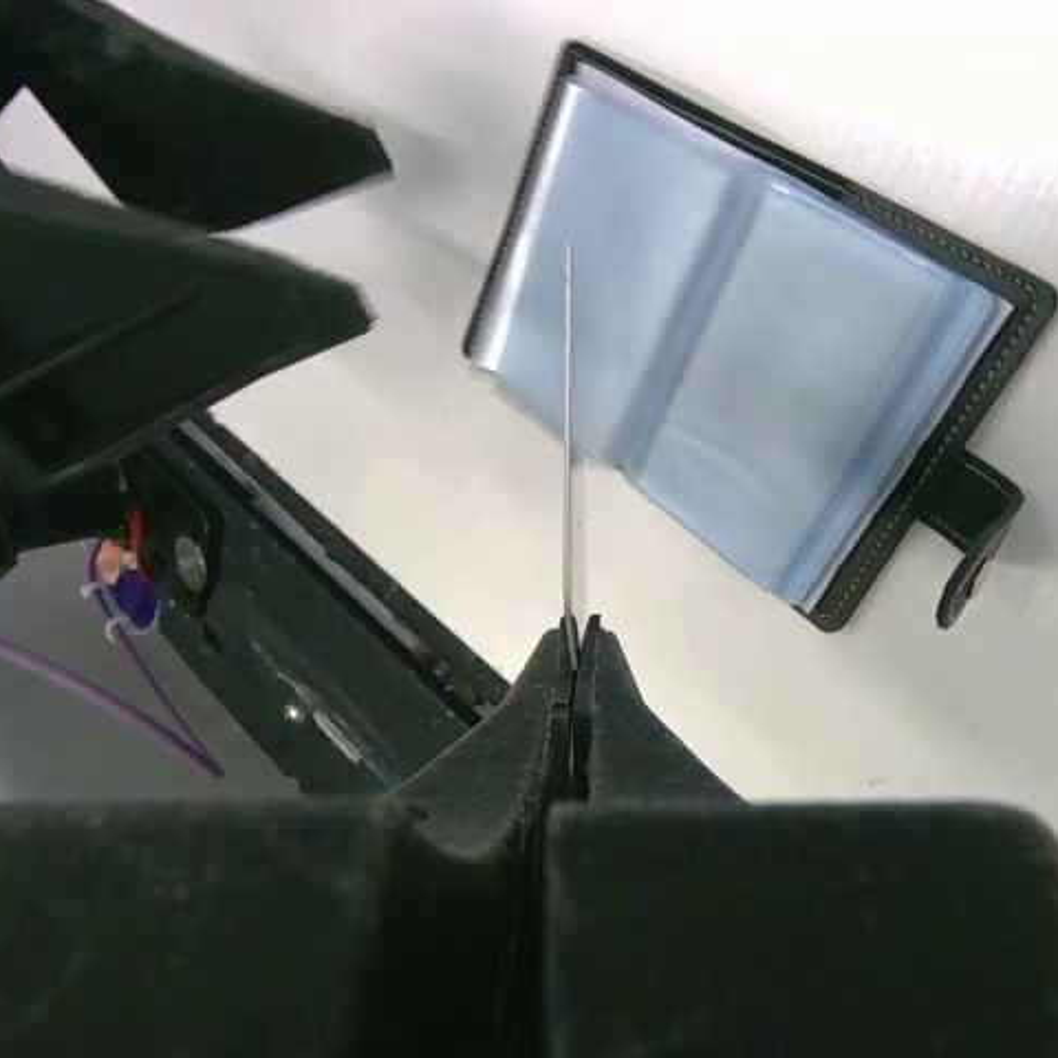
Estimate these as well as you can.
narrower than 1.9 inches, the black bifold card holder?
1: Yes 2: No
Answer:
2
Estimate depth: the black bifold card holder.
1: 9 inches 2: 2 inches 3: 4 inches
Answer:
1
